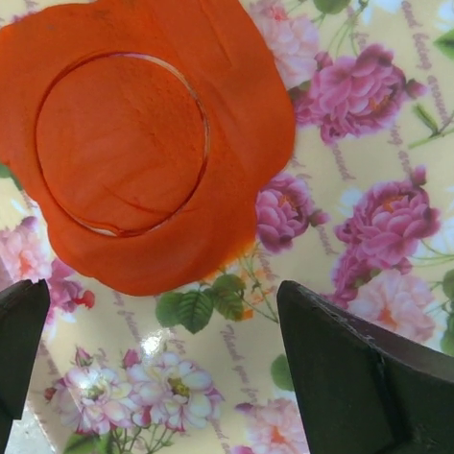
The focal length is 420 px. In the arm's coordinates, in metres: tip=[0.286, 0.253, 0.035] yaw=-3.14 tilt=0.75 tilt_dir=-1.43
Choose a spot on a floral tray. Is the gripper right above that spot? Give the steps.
Floral tray: at (416, 208)
Spot straight below the gripper: (162, 282)
Error right in the image ≈ 0.091 m
Error up in the image ≈ 0.030 m
Image right, in the arm's axes = (cos(yaw), sin(yaw)) = (cos(-3.14), sin(-3.14)) = (-1.000, -0.002)
Image up, in the arm's axes = (-sin(yaw), cos(yaw)) = (0.002, -1.000)
Move = error right × image right + error up × image up = 0.091 × (-1.000, -0.002) + 0.030 × (0.002, -1.000) = (-0.091, -0.030) m
New position = tip + move = (0.286, 0.253) + (-0.091, -0.030) = (0.195, 0.223) m
Distance to move = √((-0.091)² + (-0.030)²) = 0.096 m
Lined up (within 0.02 m)? 0.096 ≥ 0.02, so no
